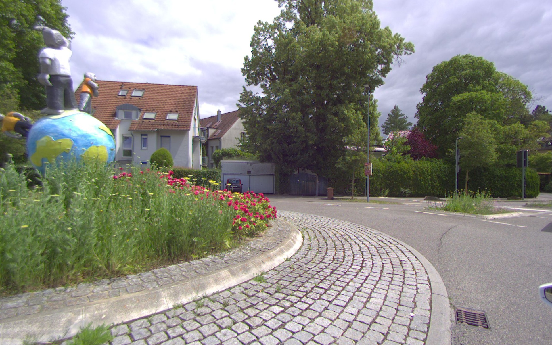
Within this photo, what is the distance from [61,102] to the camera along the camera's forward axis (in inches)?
275

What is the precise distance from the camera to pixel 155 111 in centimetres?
3012

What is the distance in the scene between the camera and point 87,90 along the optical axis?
7.97 meters

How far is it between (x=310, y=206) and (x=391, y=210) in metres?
4.09

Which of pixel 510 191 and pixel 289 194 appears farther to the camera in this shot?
pixel 510 191

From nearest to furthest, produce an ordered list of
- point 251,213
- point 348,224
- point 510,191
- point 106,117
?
point 251,213 → point 348,224 → point 106,117 → point 510,191

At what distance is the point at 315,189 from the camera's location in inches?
1069

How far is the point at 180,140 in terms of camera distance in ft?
97.8

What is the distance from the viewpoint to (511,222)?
1014 centimetres

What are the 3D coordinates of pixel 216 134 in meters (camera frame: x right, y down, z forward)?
(-10.36, -6.45, 47.45)

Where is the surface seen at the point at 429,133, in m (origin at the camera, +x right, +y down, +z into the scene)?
(18.07, -4.75, 33.88)

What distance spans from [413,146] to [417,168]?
392 centimetres

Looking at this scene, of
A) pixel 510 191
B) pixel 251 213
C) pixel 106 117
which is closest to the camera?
pixel 251 213

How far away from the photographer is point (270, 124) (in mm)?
25807

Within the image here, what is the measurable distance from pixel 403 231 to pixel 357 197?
15495 mm

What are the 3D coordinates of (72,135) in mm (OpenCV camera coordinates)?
(-4786, -879, 6571)

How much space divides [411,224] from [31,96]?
3778cm

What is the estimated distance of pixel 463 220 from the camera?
10.3 meters

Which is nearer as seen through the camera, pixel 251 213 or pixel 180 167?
pixel 251 213

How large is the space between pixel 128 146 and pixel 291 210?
2298cm

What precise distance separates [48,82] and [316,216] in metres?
8.82

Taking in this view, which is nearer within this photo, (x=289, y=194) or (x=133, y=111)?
(x=289, y=194)

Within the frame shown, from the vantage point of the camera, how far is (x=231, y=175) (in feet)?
101
